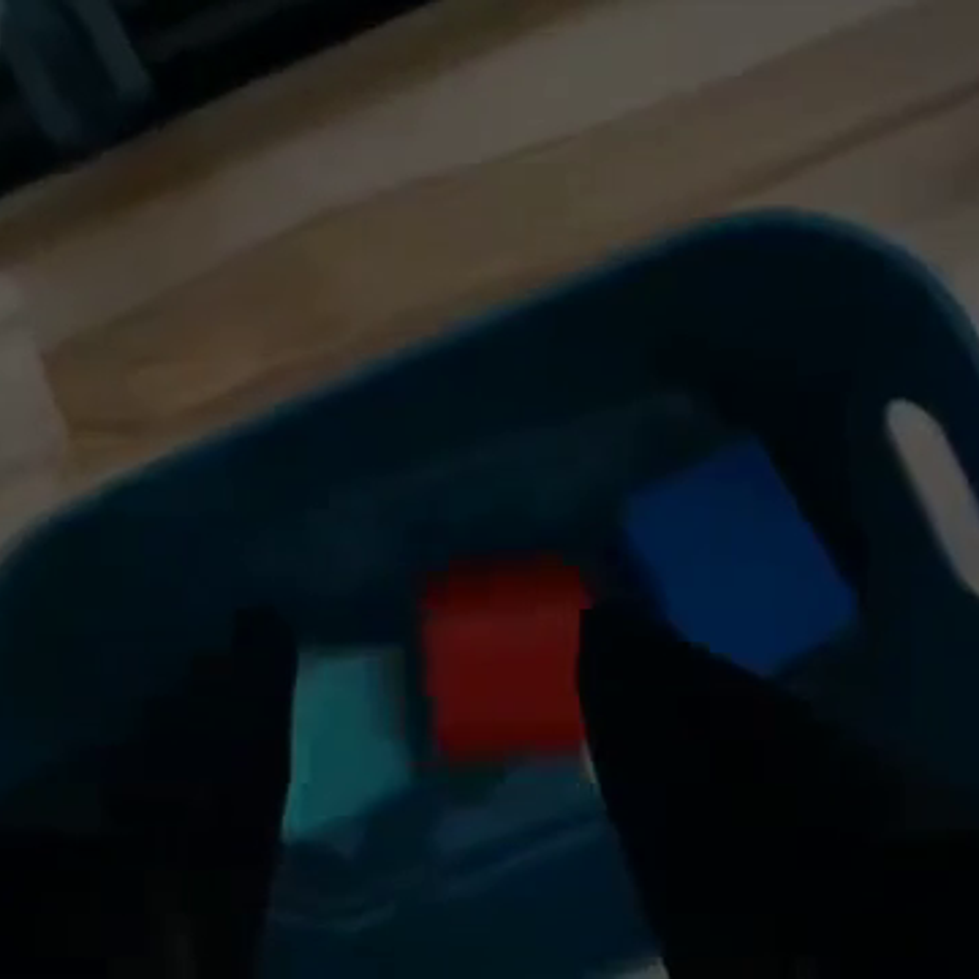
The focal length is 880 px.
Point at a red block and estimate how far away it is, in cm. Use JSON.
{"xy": [504, 610], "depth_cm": 15.4}
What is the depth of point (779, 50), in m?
0.18
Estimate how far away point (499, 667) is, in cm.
15.3
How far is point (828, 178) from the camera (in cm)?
18.0
